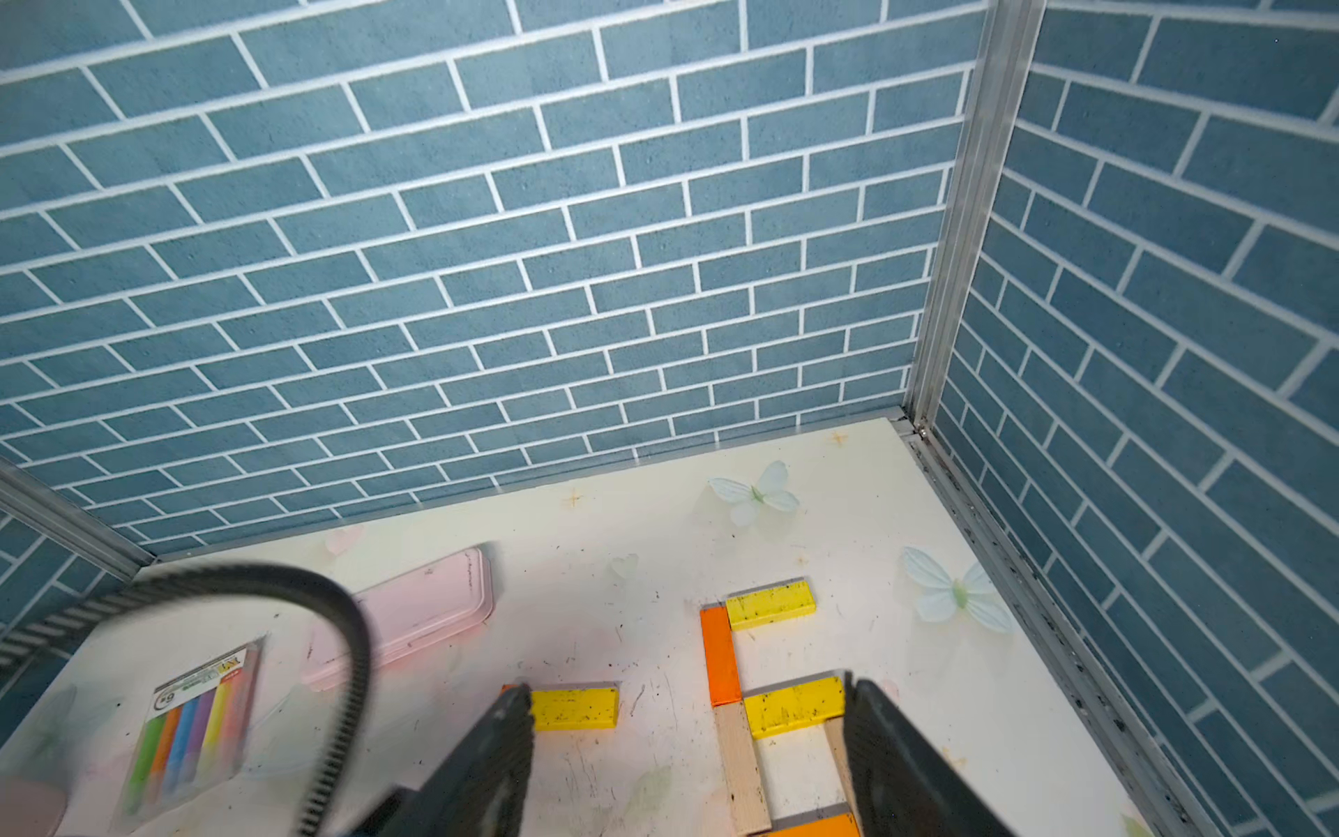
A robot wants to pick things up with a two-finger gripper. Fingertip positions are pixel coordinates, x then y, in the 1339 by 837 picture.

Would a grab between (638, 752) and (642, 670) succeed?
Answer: No

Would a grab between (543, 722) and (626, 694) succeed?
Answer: Yes

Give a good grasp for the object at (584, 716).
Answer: [[577, 743], [584, 683]]

